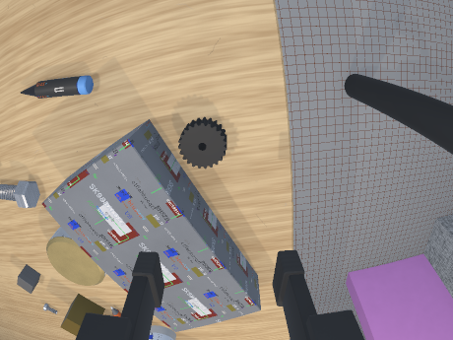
fingertip distance (the bolt at 22,193):
0.256 m
wrist-cam fingertip alignment to the block at 79,312:
0.223 m left and 0.245 m down
the can at 73,260 left/right of gripper:
left
pixel 163,1 target offset from the fingertips:
0.043 m left, 0.144 m up and 0.139 m forward
the marker at 61,87 left-right relation to gripper:
left
forward reach from the fingertips to the box at 161,220:
0.091 m
the box at 161,220 left/right of gripper:
left
alignment offset from the gripper's centerline to the gear at 203,135:
0.011 m left and 0.029 m up
